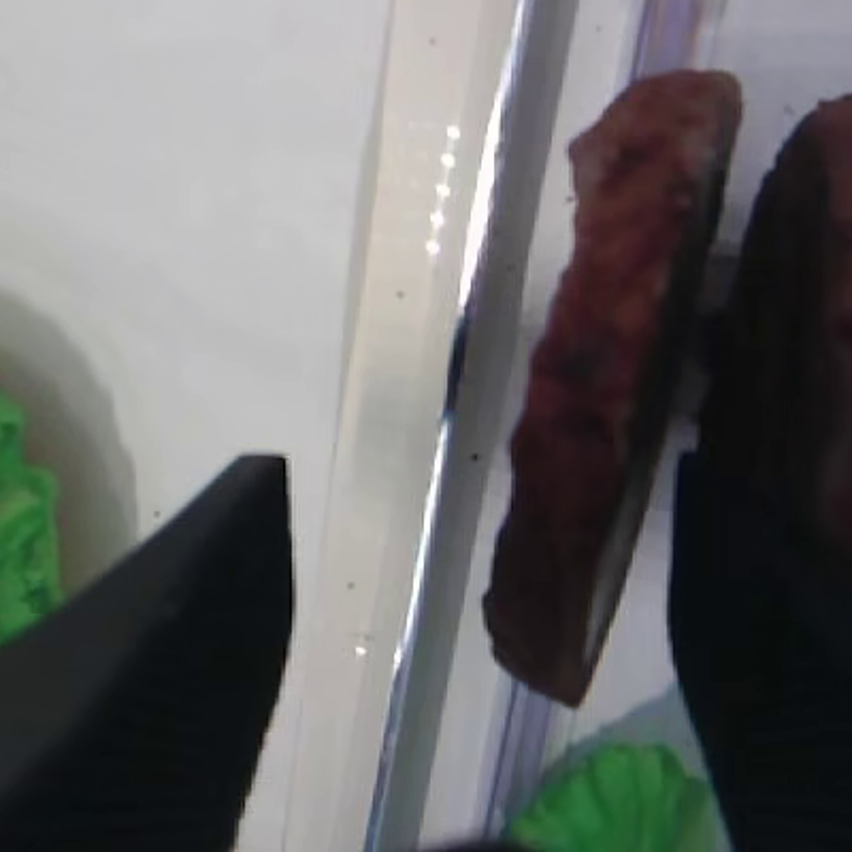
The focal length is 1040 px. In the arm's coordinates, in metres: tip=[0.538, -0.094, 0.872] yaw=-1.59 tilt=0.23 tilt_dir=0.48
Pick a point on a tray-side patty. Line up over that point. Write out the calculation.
Tray-side patty: at (618, 384)
Where the gripper would land: (479, 521)
Gap right in the image ≈ 0.016 m
Gap up in the image ≈ 0.019 m
Image right, in the arm's axes = (cos(yaw), sin(yaw)) = (cos(-1.59), sin(-1.59)) = (-0.019, -1.000)
Image up, in the arm's axes = (-sin(yaw), cos(yaw)) = (1.000, -0.019)
Move = gap right × image right + gap up × image up = 0.016 × (-0.019, -1.000) + 0.019 × (1.000, -0.019) = (0.019, -0.016) m
Target = tip + move = (0.538, -0.094) + (0.019, -0.016) = (0.557, -0.110) m
Length of the move = √(0.019² + (-0.016)²) = 0.025 m
Lined up before moving (within 0.02 m)? 0.025 ≥ 0.02, so no
